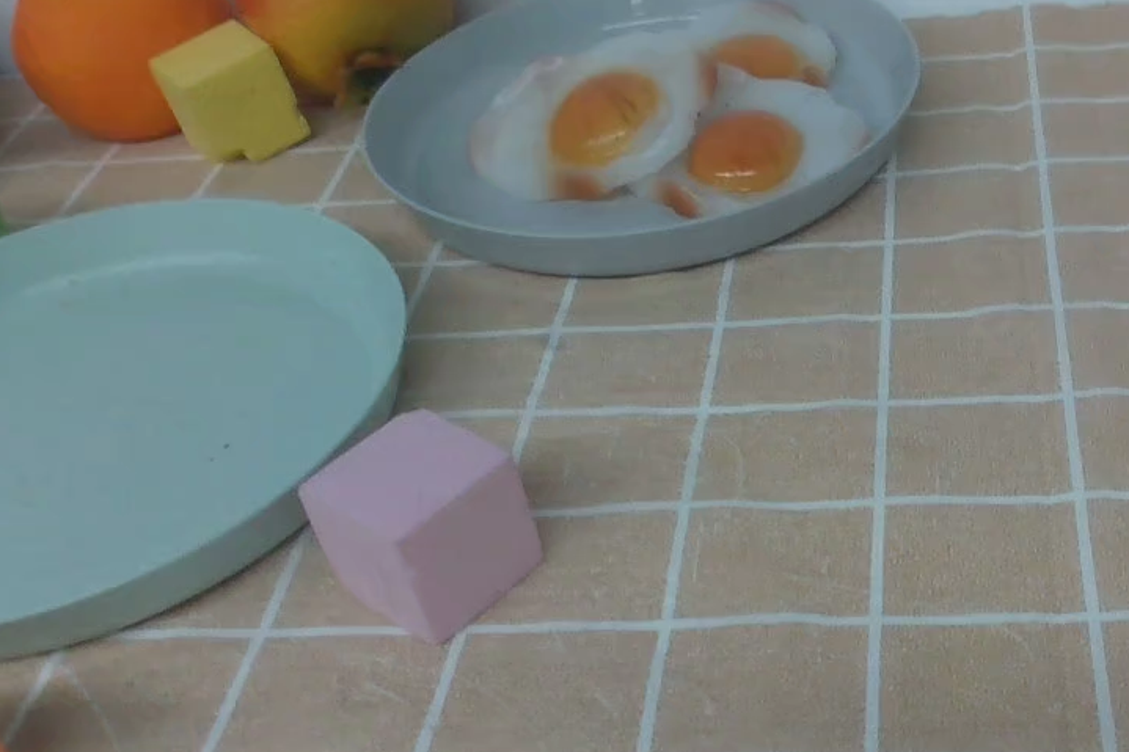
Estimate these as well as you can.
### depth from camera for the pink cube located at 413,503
around 31.1cm

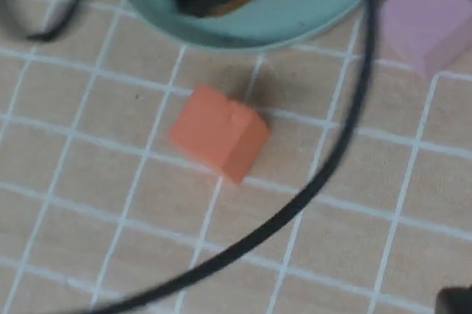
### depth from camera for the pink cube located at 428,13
around 37.7cm

